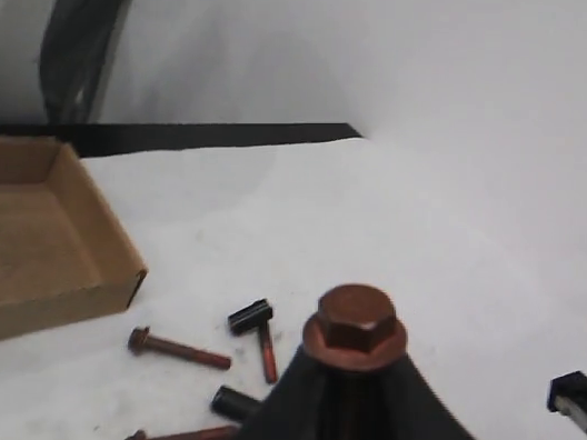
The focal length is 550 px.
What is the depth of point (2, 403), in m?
0.32
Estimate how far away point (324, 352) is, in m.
0.10
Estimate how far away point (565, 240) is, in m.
0.76
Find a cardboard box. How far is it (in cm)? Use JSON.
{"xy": [65, 263], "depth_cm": 42.0}
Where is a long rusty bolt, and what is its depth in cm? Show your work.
Location: (140, 341)
Opposite edges: (130, 338), (215, 353)
Apparent size = √((215 − 130)² + (353 − 338)²) = 86 px
Physical size ≈ 6.5 cm
Distance from the camera = focal length × physical size ÷ apparent size = 550 × 6.5 ÷ 86 = 41.6 cm
